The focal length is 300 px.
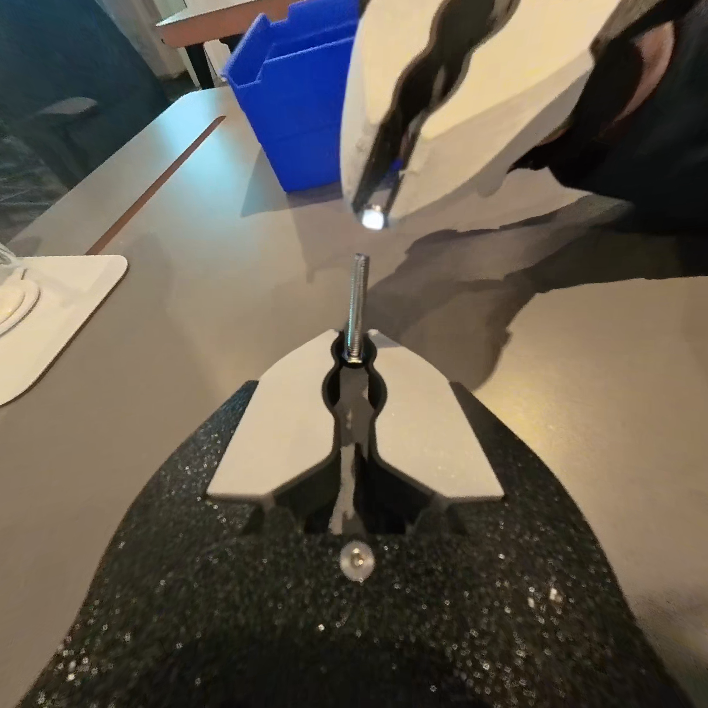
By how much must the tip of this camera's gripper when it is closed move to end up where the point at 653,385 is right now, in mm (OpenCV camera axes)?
(151, 25, 6)

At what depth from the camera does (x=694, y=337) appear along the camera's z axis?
15.9 centimetres

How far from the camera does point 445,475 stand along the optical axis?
68 mm

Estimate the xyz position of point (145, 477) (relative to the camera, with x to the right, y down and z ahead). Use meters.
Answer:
(-0.122, 0.073, 0.174)

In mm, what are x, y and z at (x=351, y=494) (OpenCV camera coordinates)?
(-1, 70, 149)

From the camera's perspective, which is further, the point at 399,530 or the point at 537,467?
the point at 399,530

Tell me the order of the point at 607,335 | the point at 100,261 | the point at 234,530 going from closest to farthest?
the point at 234,530 < the point at 607,335 < the point at 100,261

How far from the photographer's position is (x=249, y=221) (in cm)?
30.5

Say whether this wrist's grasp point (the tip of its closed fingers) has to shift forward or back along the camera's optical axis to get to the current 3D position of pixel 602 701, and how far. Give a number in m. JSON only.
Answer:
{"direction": "back", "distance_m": 0.107}

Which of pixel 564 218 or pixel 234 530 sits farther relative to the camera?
pixel 564 218

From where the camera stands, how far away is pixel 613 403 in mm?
149

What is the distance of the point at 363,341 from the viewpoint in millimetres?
121

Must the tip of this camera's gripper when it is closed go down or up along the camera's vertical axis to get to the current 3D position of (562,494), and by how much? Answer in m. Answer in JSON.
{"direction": "down", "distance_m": 0.039}

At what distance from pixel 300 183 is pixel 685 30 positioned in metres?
0.272

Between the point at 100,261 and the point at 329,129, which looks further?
the point at 100,261

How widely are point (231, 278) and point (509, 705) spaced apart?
279mm

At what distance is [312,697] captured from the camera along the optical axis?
0.037 metres

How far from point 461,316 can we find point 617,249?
0.116 meters

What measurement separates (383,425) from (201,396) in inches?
6.34

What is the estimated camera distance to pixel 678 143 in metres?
0.143

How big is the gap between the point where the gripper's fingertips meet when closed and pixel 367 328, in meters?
0.061

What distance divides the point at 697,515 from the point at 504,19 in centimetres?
18.7

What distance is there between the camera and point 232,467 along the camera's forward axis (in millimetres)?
69

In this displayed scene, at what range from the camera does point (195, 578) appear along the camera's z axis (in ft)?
0.156

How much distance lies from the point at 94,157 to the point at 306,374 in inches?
40.81

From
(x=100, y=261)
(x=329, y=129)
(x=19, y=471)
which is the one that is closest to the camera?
(x=19, y=471)

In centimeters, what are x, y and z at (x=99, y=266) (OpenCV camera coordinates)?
(-26.1, -9.0, 30.4)
